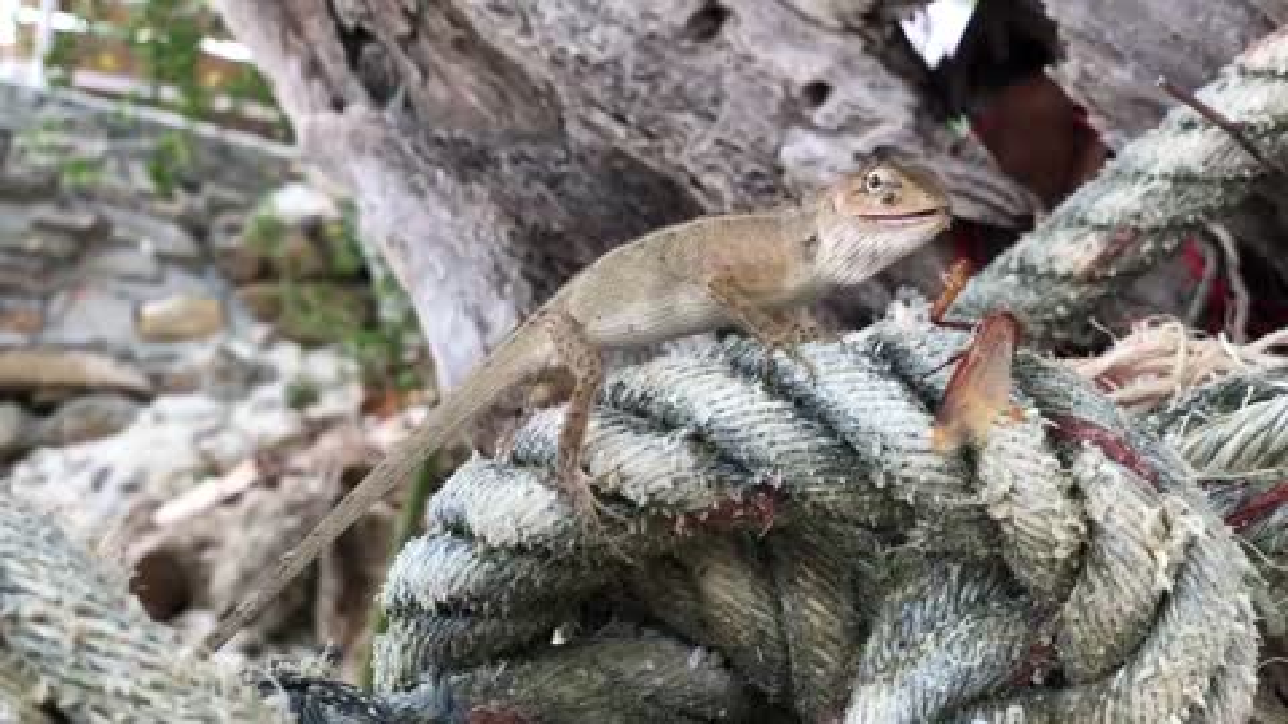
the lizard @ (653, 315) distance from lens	64.5 cm
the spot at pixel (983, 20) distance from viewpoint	86.5 cm
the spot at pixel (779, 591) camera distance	55.6 cm
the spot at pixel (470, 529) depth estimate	55.0 cm
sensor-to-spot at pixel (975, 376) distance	50.7 cm
